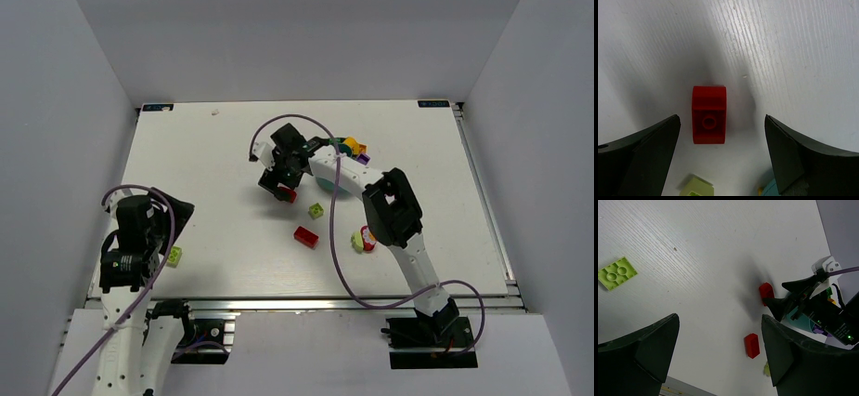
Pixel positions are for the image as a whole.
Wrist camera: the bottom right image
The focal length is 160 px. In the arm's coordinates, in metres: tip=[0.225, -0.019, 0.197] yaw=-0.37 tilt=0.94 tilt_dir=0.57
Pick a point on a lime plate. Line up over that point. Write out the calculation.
Lime plate: at (617, 272)
Where the gripper would land: (658, 294)
Error right in the image ~ -0.062 m
Error up in the image ~ 0.040 m
Image right, in the arm's axes = (cos(yaw), sin(yaw)) = (cos(-0.37), sin(-0.37)) = (0.932, -0.362)
Image up, in the arm's axes = (-sin(yaw), cos(yaw)) = (0.362, 0.932)
Move = error right * image right + error up * image up = -0.062 * (0.932, -0.362) + 0.040 * (0.362, 0.932) = (-0.043, 0.060) m
Goal = tip + move = (0.225, -0.019) + (-0.043, 0.060) = (0.182, 0.041) m
Distance to move = sqrt((-0.043)**2 + 0.060**2) = 0.074 m
Lined up before the move (within 0.02 m)? 0.074 >= 0.02, so no
